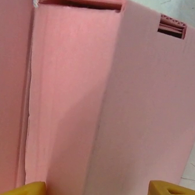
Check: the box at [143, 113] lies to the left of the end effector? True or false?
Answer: false
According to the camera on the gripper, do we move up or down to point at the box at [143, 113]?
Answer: up
